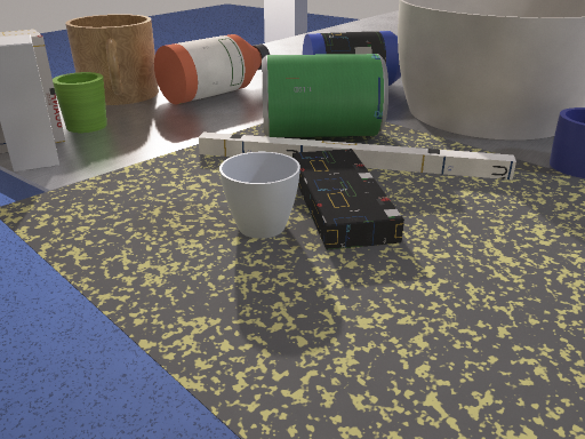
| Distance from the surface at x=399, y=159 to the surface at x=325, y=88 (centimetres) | 9.0 |
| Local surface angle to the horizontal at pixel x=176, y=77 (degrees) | 90 |
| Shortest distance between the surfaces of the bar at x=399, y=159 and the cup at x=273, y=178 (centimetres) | 9.0 |
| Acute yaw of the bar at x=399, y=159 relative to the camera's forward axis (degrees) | 78 |
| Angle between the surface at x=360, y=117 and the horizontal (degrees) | 76 |
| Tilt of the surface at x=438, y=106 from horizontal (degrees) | 72 |
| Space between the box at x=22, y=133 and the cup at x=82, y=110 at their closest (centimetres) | 4.1 |
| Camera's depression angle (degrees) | 29 |
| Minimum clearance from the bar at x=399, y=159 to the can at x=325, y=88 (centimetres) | 1.4 |
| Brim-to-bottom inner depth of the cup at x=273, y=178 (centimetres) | 3.9 |
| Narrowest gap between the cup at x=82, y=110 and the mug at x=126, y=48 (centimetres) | 1.6 |
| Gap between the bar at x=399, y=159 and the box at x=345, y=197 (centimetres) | 0.5 |
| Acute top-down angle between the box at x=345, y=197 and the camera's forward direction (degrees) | 10 |
